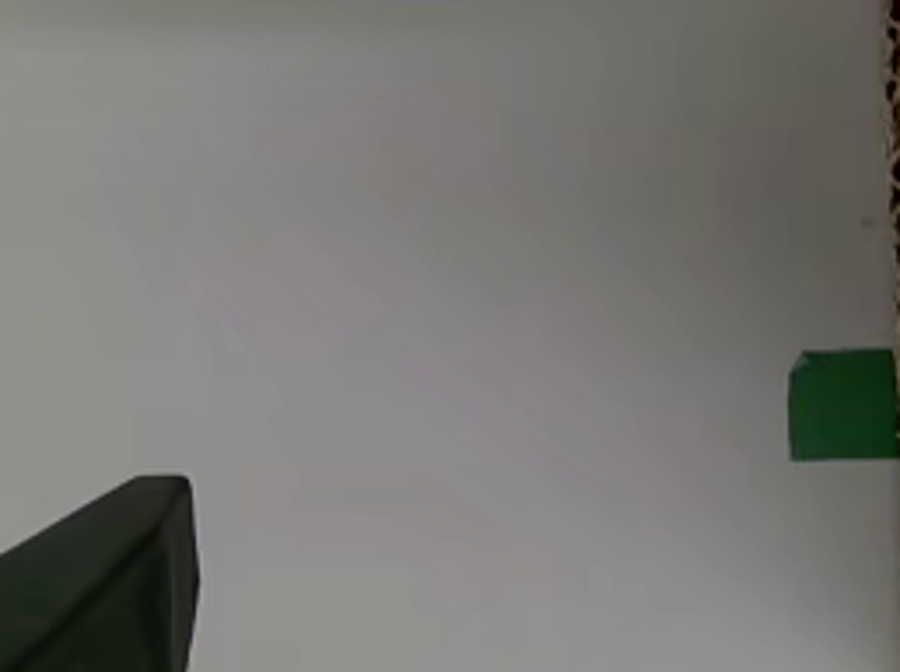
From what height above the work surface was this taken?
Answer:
320 mm
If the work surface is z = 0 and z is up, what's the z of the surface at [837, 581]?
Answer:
0 mm
